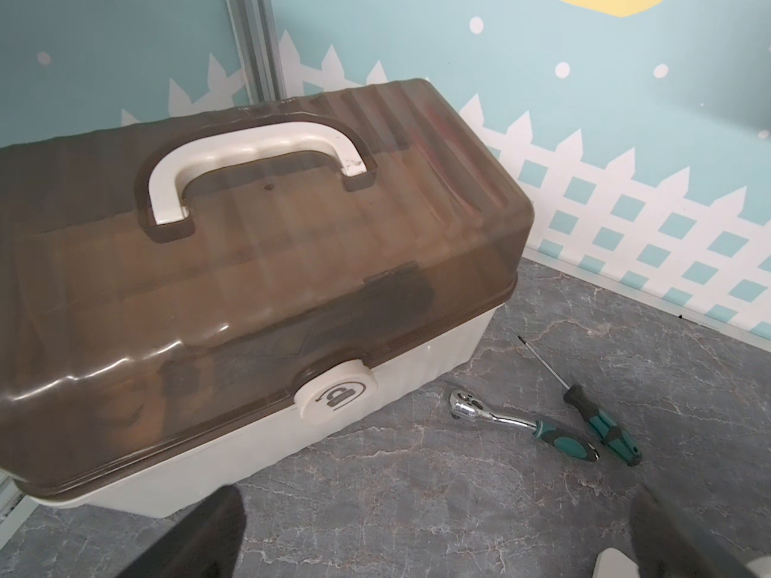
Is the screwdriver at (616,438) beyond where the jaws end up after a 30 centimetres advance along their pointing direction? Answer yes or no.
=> No.
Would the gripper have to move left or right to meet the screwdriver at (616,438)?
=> My answer: right.
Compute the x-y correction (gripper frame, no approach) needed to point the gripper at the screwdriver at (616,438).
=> It's 17.8 centimetres to the right and 21.3 centimetres down in the gripper's frame.
